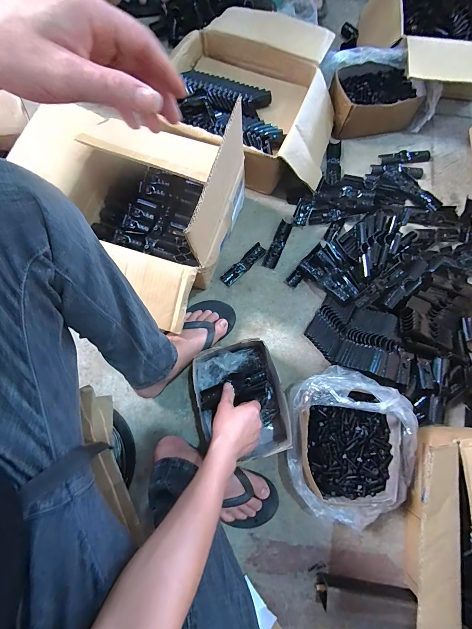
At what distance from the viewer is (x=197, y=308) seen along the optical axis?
65.5 cm

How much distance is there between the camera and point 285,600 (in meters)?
0.547

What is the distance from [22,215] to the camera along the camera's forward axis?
0.871 ft

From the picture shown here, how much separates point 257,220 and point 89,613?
28.38 inches

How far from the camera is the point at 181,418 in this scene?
620 millimetres

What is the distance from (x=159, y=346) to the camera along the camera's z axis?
1.670 feet

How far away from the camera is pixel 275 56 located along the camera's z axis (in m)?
0.676

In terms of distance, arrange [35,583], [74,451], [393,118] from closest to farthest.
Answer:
1. [35,583]
2. [74,451]
3. [393,118]

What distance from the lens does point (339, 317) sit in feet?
2.055

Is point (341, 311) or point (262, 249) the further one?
point (262, 249)

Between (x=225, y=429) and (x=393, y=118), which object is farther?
(x=393, y=118)

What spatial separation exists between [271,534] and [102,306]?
0.539 metres

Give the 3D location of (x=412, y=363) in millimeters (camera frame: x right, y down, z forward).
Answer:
(359, 99, 593)

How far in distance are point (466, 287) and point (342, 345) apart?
0.346 meters

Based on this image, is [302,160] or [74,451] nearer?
[74,451]

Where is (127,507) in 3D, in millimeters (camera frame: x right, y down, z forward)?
(-180, 319, 485)

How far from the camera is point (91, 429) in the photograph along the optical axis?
19.74 inches

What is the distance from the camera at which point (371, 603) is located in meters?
0.509

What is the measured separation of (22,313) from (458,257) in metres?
0.845

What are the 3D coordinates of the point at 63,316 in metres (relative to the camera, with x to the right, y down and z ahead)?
(-0.216, 0.003, 0.360)

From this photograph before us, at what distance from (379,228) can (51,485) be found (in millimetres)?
744

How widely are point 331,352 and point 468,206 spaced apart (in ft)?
1.753

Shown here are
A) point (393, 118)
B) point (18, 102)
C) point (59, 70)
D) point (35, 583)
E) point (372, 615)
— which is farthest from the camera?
point (393, 118)
